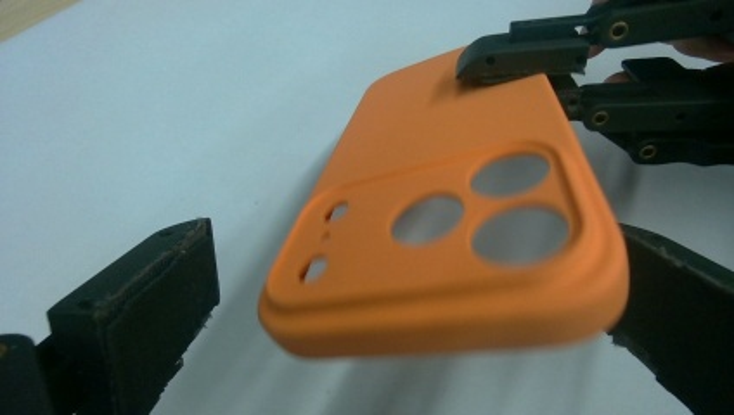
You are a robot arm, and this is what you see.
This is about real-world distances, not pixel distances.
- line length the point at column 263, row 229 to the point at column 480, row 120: 126 mm.
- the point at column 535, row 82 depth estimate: 136 mm.
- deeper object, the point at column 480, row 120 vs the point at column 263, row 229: The point at column 263, row 229.
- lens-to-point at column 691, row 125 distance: 127 mm.
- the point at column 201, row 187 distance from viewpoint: 211 mm.
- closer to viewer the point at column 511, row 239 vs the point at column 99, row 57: The point at column 511, row 239.
